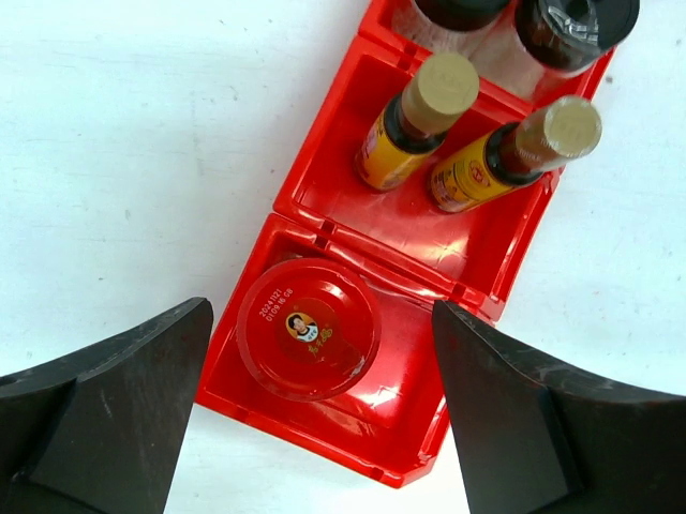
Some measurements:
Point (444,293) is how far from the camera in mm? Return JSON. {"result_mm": 257}
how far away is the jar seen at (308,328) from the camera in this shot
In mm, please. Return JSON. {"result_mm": 189}
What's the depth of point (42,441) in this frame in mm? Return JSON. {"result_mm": 67}
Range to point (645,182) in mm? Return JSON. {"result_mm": 357}
